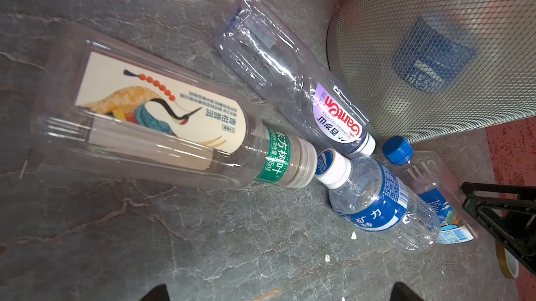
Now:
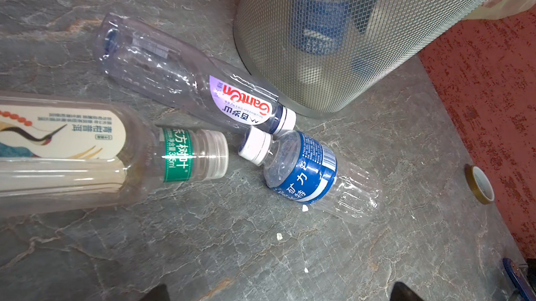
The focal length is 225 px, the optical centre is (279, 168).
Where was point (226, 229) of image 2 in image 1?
[284, 238]
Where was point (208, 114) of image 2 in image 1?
[296, 116]
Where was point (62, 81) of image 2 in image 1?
[175, 45]
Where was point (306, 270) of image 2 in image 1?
[343, 299]
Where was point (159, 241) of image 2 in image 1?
[228, 233]
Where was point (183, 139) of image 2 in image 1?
[284, 145]
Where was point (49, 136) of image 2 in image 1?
[186, 116]
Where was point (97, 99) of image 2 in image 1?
[201, 73]
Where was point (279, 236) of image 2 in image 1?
[327, 258]
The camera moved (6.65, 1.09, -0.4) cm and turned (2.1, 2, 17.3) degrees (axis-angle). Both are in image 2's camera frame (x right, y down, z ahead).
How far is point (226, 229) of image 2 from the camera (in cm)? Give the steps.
Match in image 1: (284, 238)
Lens distortion: small
Without the rotation = (284, 238) rotated by (-2.1, -2, -17.3) degrees = (298, 243)
Parallax in x = 298 - 226 = 72 px
Pixels from centre = 298 - 279 = 19 px
Depth = (focal length * move right - pixels from centre * move ahead) / parallax = (225 * 6.65 - 19 * (-0.4)) / 72 = (1496.25 - (-7.6)) / 72 = 1503.85 / 72 = 20.9 cm
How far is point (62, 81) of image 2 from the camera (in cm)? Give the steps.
Match in image 1: (175, 45)
Lens distortion: small, but non-square pixels can throw off triangulation
Depth: about 18.8 cm
